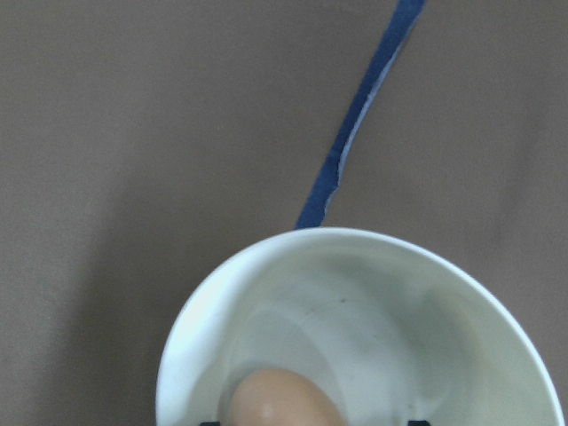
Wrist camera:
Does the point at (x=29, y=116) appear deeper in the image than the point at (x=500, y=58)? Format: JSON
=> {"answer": true}
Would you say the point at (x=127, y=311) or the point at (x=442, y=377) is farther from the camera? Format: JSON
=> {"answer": "point at (x=127, y=311)"}
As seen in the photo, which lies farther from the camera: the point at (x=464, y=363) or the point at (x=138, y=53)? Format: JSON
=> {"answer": "point at (x=138, y=53)"}
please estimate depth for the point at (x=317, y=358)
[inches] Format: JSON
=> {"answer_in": 6.8}
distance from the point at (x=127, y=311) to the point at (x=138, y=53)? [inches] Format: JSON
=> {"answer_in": 4.9}
